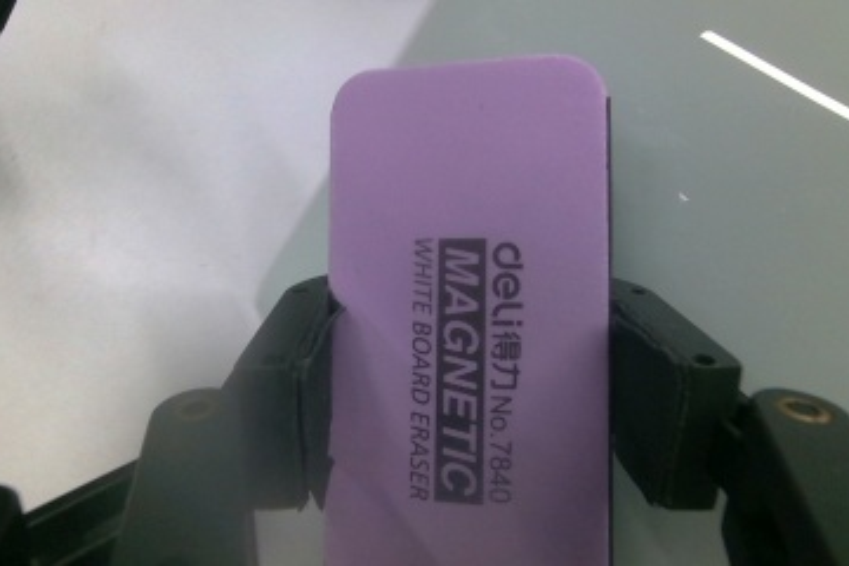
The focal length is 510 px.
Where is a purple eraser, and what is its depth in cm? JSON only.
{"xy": [470, 140], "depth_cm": 8.1}
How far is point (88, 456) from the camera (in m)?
0.15
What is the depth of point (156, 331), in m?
0.18
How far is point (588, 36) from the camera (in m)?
0.13
